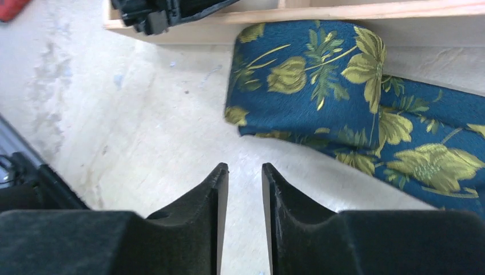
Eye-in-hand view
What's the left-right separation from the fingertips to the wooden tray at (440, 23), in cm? 8.8cm to the right
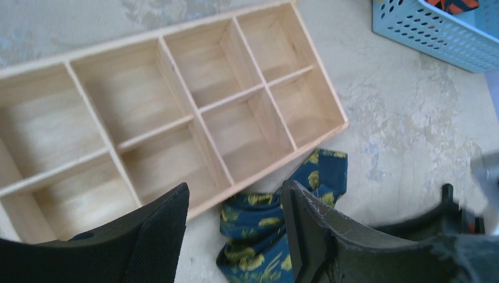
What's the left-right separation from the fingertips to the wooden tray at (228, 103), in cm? 1.8cm to the left
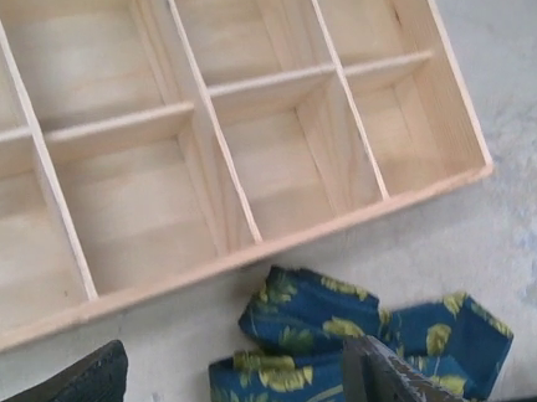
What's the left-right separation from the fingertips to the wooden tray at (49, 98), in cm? 10.5cm to the left
